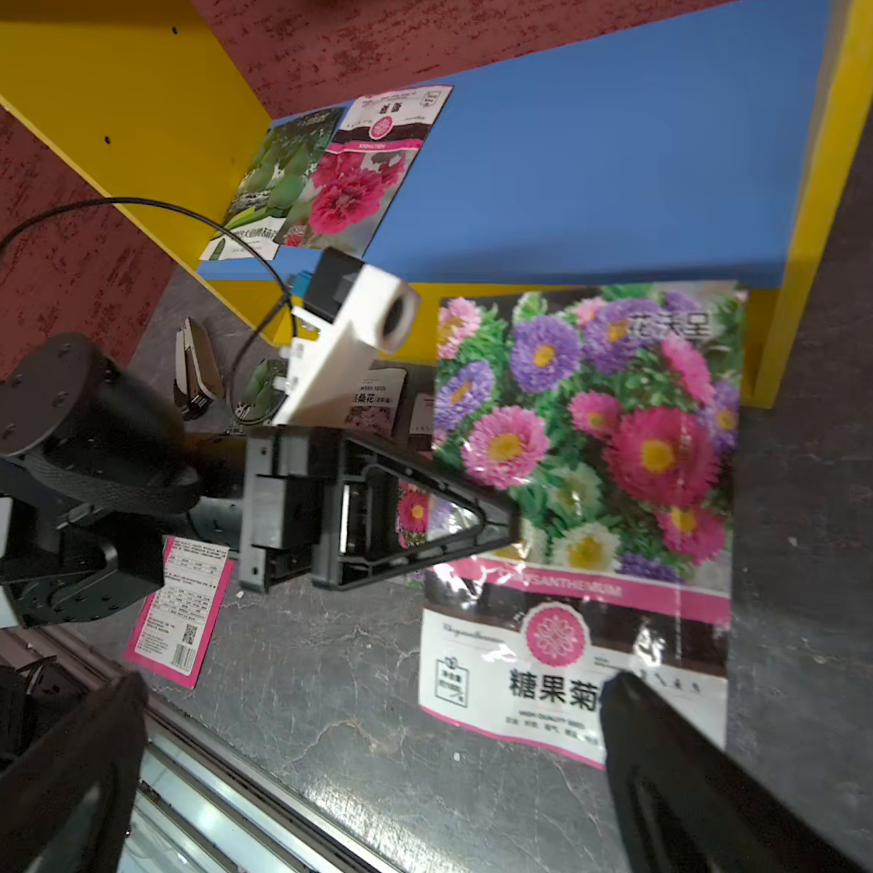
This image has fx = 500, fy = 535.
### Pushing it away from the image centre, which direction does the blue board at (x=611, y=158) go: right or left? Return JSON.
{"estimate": "right"}

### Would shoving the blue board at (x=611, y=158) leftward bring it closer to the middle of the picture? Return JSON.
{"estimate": "yes"}

